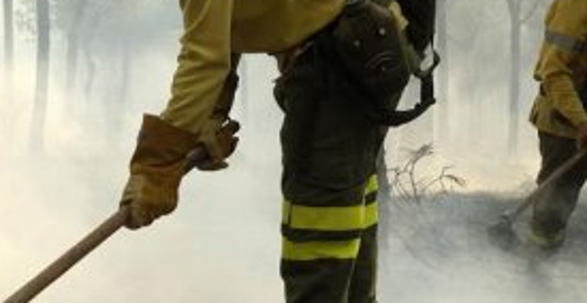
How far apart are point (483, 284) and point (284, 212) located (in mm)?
3369

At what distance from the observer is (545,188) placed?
608cm

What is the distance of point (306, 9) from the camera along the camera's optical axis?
355 cm

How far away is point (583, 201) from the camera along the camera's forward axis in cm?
1443

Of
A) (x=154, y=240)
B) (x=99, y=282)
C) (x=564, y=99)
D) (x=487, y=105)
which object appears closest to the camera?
(x=564, y=99)

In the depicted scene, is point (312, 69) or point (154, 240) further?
point (154, 240)

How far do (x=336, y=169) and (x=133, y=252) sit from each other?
17.3ft

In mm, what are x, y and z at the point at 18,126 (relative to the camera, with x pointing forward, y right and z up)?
(34004, -8507, 764)

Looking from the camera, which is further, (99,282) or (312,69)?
(99,282)

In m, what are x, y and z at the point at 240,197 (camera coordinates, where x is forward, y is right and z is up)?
(13.98, -0.67, -0.57)

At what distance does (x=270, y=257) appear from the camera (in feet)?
27.1

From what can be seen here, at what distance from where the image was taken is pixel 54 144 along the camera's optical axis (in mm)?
29909

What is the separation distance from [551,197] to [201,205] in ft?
23.7

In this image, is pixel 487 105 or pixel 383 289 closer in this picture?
pixel 383 289

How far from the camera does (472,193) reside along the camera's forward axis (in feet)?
51.7

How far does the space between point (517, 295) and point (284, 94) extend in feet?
10.0

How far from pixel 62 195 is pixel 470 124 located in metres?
33.6

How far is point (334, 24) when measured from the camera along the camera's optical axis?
3574mm

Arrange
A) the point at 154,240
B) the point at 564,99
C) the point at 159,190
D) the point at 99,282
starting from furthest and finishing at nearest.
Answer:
1. the point at 154,240
2. the point at 99,282
3. the point at 564,99
4. the point at 159,190

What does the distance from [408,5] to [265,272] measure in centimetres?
395

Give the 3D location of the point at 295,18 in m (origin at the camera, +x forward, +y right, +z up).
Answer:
(3.56, 0.00, 0.42)

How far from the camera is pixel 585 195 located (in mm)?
15603

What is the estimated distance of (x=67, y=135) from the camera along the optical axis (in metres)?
34.5
